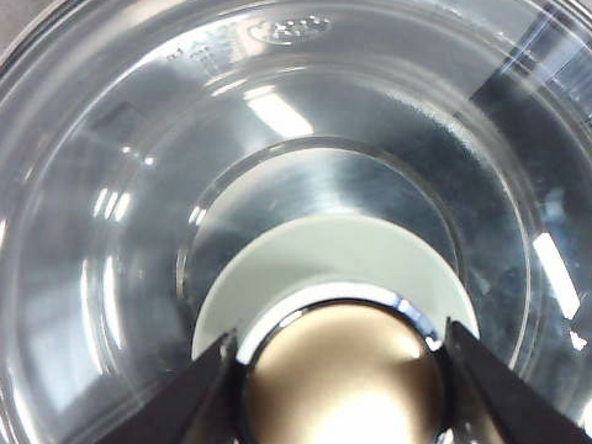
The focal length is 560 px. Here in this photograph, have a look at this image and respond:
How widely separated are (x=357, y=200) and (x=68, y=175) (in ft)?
0.404

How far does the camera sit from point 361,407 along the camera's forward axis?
0.100m

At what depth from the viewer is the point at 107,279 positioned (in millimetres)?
230

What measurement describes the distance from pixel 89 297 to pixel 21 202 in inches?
1.96

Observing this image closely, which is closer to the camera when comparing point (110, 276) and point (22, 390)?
point (22, 390)

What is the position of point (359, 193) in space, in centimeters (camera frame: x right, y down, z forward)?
(3.0, -1.4, 26.2)

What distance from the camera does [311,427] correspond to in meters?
0.101

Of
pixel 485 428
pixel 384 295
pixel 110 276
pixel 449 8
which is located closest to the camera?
pixel 485 428

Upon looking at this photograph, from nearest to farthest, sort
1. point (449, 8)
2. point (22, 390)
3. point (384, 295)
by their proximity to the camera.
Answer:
1. point (384, 295)
2. point (449, 8)
3. point (22, 390)

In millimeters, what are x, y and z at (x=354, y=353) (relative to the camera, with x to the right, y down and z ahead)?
(11, 24, 102)

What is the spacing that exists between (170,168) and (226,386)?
6.00 inches

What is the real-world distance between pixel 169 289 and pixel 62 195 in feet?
0.227

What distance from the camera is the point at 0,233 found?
0.187 m

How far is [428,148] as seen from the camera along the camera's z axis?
25.0 centimetres

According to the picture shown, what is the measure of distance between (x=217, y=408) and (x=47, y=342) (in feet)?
0.437

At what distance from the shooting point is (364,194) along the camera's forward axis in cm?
26.2

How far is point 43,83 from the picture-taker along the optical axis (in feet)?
0.563

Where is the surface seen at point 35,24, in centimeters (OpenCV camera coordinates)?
(-7.2, -5.5, 16.3)

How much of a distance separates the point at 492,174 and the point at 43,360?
0.189m

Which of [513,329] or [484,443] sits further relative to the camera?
[513,329]

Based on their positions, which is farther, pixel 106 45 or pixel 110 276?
pixel 110 276

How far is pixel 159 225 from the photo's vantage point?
24.5 centimetres

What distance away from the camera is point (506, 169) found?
0.233 metres
